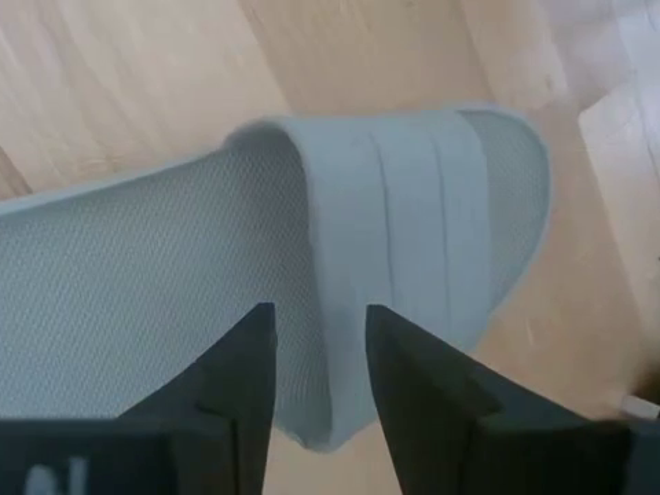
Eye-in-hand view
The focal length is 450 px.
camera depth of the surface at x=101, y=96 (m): 0.139
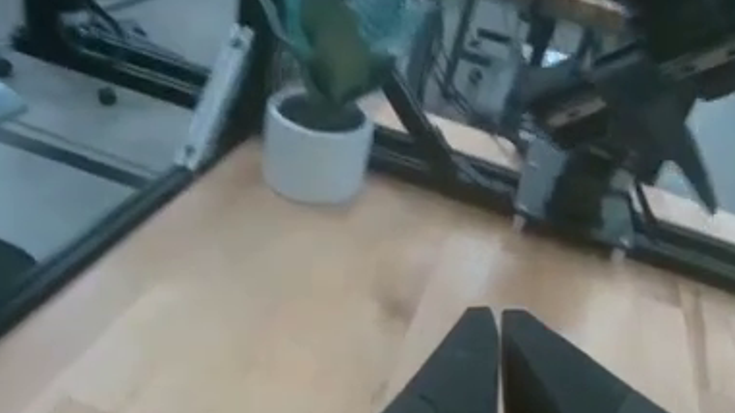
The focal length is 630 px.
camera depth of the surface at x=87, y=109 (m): 2.392
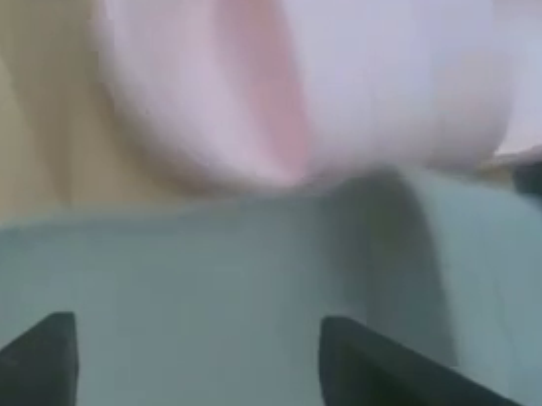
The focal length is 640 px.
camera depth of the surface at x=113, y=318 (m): 0.197
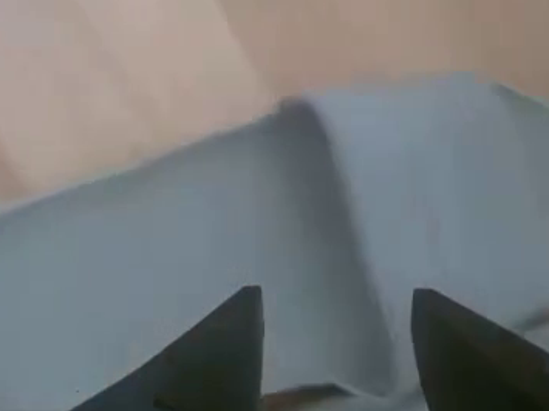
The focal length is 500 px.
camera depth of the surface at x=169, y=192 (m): 0.167
